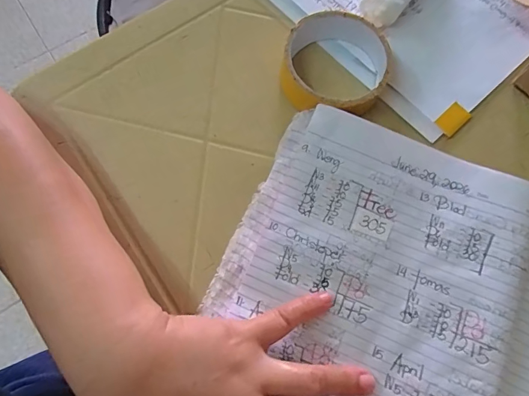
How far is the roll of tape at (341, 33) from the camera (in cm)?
33.7
